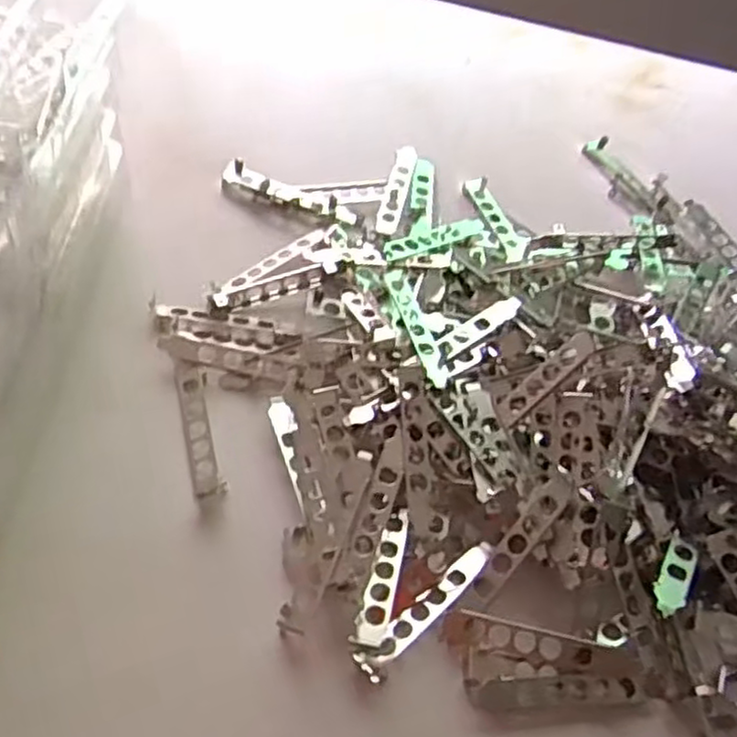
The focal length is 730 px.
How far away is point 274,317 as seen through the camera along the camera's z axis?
0.568 m

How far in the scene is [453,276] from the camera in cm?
60.1

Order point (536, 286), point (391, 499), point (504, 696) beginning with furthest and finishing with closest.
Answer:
point (536, 286), point (391, 499), point (504, 696)

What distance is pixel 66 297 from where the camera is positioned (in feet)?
1.739

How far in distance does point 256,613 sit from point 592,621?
0.208 meters

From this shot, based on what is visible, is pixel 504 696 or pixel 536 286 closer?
pixel 504 696

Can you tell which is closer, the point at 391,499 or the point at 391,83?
the point at 391,499

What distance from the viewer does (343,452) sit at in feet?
1.644

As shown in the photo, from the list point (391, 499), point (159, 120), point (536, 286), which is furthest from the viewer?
point (159, 120)

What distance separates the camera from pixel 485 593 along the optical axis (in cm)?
45.5

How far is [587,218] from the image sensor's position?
68.4cm

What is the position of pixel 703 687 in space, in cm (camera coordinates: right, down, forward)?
(20.6, 19.6, 44.6)

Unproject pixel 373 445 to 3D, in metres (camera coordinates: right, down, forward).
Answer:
(0.003, 0.053, 0.500)

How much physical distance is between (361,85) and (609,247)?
1.030ft

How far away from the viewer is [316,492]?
0.479m

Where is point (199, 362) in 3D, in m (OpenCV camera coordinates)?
(-0.121, -0.004, 0.522)

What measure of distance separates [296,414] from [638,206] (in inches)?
15.87

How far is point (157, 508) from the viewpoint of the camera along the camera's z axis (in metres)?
0.467

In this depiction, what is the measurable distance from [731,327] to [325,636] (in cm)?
42.6

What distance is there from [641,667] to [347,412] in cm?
24.8

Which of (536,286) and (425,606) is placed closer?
(425,606)

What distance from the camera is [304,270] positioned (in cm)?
57.1

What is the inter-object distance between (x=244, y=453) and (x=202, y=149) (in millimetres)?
307
